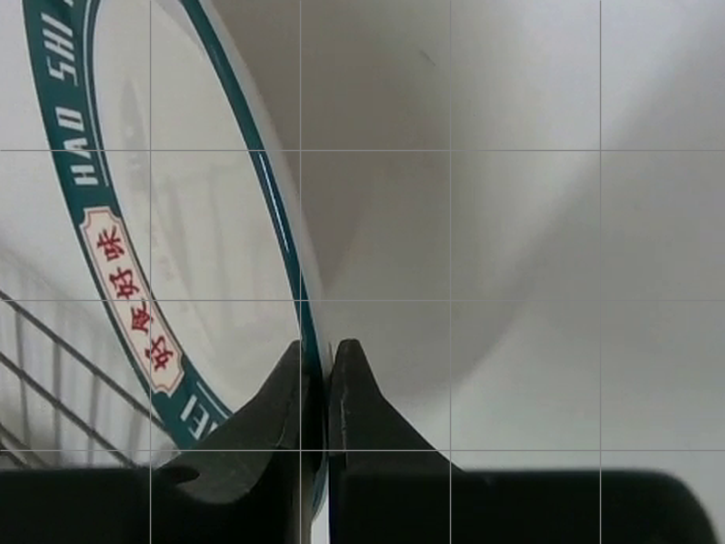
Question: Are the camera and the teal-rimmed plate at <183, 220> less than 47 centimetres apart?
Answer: yes

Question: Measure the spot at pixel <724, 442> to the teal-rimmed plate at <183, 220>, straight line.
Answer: 19.1 centimetres

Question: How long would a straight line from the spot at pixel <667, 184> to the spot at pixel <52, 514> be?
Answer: 16.6 centimetres

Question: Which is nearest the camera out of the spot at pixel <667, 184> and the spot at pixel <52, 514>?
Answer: the spot at pixel <52, 514>

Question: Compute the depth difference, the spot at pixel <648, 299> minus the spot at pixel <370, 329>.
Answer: -6.1 centimetres

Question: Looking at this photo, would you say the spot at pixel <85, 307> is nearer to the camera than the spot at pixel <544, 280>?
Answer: no

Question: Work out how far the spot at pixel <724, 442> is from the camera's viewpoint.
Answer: 18.9 centimetres

